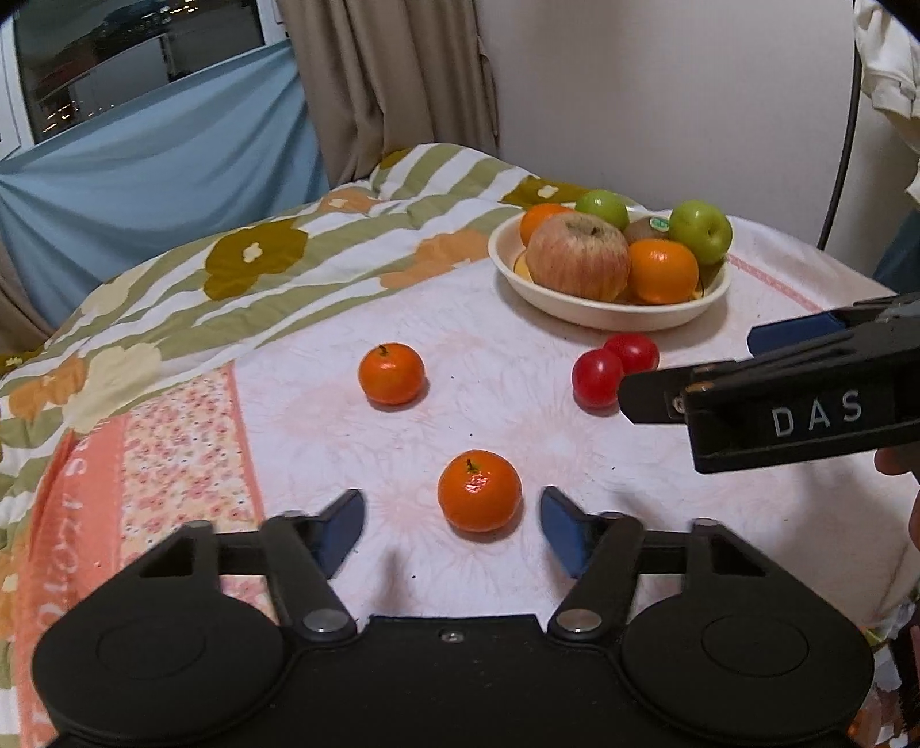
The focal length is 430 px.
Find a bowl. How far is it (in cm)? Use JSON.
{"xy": [624, 317], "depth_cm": 25.1}
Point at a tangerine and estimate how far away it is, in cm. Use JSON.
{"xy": [477, 487], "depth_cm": 17.9}
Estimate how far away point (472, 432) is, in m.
0.237
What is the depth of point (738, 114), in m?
0.626
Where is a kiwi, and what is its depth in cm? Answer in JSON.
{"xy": [650, 226], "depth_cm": 31.4}
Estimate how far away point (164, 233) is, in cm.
111.2
